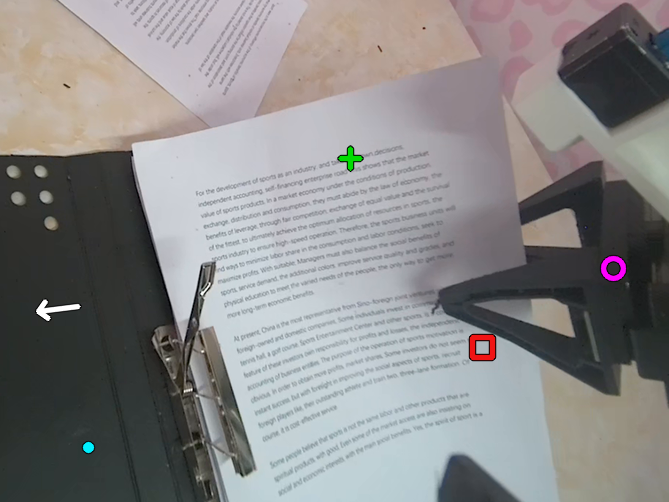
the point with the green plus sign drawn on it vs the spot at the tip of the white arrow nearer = spot at the tip of the white arrow
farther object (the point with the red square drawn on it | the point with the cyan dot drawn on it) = point with the red square drawn on it
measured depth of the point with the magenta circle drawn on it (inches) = 9.7
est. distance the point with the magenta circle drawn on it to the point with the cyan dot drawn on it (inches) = 9.5
